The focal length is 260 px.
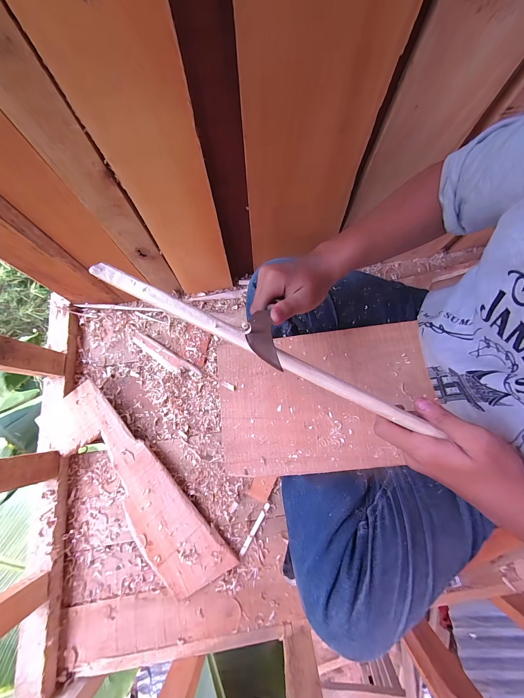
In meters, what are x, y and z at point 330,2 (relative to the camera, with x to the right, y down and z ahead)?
(0.057, -0.290, 0.219)

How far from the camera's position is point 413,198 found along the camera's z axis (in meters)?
0.324

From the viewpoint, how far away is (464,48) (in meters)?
0.270

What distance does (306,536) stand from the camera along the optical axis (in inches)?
13.58

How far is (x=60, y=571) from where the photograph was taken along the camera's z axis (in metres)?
0.488

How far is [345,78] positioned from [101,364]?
2.124 ft

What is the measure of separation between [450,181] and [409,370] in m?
0.240

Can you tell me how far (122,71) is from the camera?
23.7 centimetres

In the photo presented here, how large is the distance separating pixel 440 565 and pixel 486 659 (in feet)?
5.042

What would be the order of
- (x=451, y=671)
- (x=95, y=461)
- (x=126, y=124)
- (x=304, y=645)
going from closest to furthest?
(x=126, y=124)
(x=451, y=671)
(x=304, y=645)
(x=95, y=461)

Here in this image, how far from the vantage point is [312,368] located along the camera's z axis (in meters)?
0.230

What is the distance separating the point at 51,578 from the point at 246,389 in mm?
505

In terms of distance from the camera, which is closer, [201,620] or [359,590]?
[359,590]

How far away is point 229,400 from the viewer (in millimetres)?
396

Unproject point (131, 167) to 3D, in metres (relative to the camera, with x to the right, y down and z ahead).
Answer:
(-0.164, -0.227, 0.327)

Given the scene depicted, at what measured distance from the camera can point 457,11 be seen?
241 mm

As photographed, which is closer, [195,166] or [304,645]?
[195,166]

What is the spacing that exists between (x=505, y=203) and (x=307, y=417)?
31.2 centimetres

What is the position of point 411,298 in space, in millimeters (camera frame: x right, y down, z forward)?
(269, -91, 471)

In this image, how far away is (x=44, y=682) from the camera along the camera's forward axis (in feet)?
1.419

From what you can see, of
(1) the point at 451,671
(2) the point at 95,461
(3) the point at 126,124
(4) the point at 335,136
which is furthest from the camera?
(2) the point at 95,461

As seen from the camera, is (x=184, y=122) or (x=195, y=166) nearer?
(x=184, y=122)
